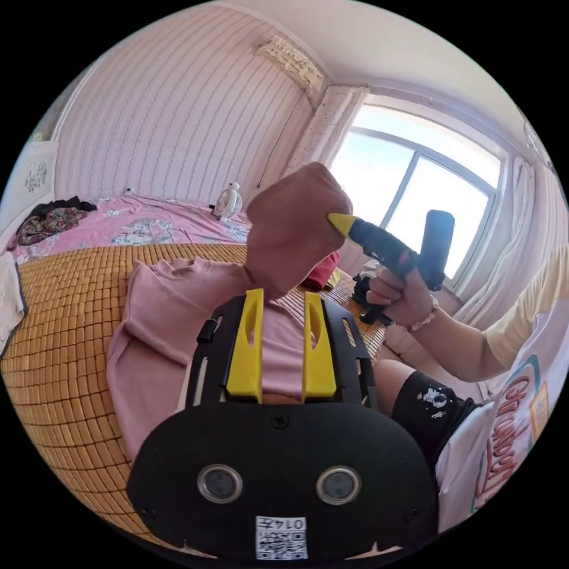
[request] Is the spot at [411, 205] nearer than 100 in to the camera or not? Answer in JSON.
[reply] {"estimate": true}
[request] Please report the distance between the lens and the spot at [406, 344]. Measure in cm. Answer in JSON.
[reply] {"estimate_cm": 151.4}
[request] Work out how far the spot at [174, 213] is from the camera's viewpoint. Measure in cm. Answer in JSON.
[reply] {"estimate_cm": 94.8}
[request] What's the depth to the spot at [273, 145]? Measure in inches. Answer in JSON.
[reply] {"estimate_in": 65.1}
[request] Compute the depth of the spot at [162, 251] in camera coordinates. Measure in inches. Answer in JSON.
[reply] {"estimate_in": 21.5}
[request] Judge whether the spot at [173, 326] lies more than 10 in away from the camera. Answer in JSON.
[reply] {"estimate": true}
